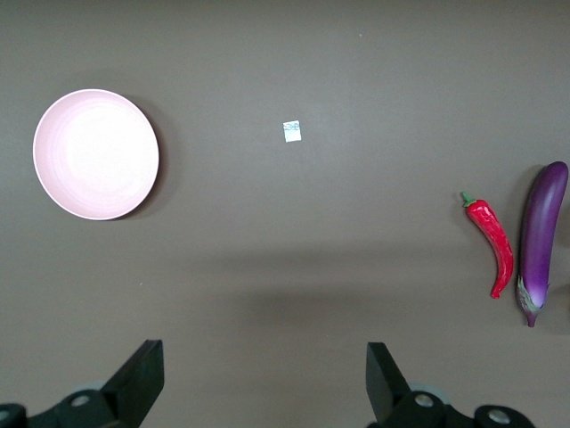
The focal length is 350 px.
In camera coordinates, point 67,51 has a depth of 53.1 cm.
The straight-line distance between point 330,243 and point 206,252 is 20.1 cm.
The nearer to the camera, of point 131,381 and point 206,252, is point 131,381.
